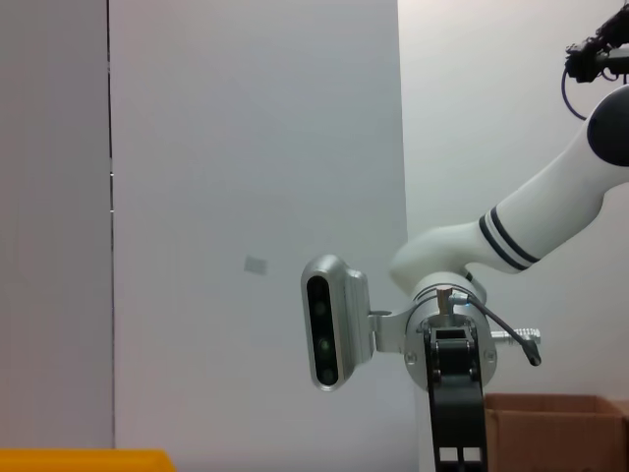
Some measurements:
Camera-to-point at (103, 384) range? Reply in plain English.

The scene depth at the point at (103, 384) is 79.6 centimeters.

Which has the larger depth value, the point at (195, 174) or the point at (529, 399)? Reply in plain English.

Between the point at (195, 174) and the point at (529, 399), the object deeper in the scene is the point at (529, 399).

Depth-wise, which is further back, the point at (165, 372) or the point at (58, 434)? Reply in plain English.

Checking the point at (165, 372) against the point at (58, 434), the farther from the camera turns out to be the point at (165, 372).

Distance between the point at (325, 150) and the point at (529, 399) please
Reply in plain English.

The real-world distance between the point at (325, 150) and the point at (529, 399) is approximately 210.7 centimeters.

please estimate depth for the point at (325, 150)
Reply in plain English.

The distance between the camera and the point at (325, 150) comes out to 80.0 centimeters.

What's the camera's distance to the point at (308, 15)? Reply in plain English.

From the viewpoint of this photo, the point at (308, 15) is 81.4 centimeters away.

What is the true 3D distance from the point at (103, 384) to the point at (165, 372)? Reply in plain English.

The actual distance between the point at (103, 384) and the point at (165, 372) is close to 8.0 centimeters.

